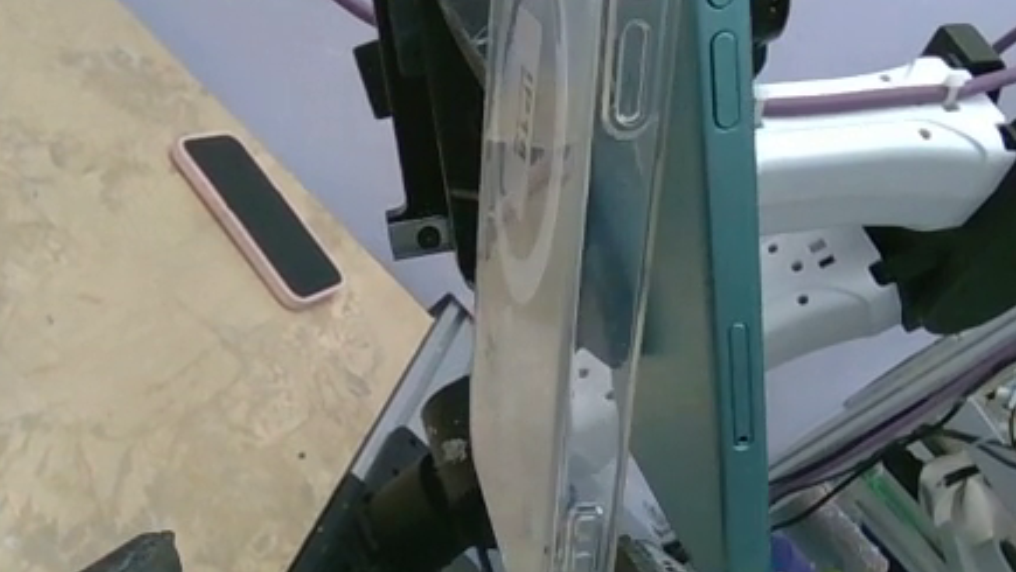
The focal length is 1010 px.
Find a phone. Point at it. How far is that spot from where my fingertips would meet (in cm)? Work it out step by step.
Where the fingertips would meet: pixel (393, 554), depth ≈ 14.8 cm
Phone: pixel (269, 234), depth ≈ 73.7 cm
Forward = object depth - fingertip depth = 73.7 - 14.8 = 58.9 cm
Right of the fingertips ≈ -12.3 cm
Down from the fingertips ≈ -13.8 cm
Total distance = √(forward² + right² + down²) = √(58.9² + (-12.3)² + (-13.8)²) = 61.7 cm
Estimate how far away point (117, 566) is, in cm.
12.6
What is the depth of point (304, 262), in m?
0.750
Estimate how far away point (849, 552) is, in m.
1.133
